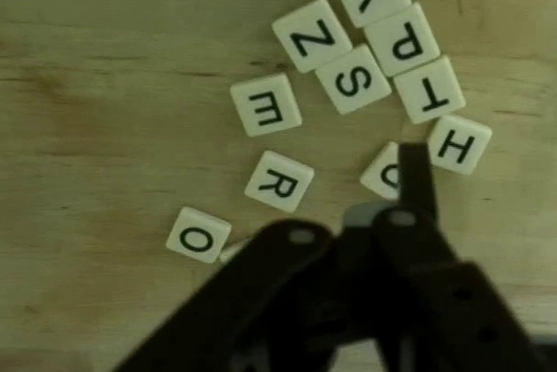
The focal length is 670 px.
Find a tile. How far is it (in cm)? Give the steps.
Pixel: (266, 108)
Endpoints: (238, 112), (294, 97)
Size in the image = √((294 - 238)² + (112 - 97)²) = 58 px
Physical size ≈ 1.9 cm
Distance from the camera = focal length × physical size / size in the image = 670 × 1.9 / 58 = 21.9 cm
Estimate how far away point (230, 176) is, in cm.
23.3
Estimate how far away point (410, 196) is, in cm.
13.7
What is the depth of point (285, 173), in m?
0.228
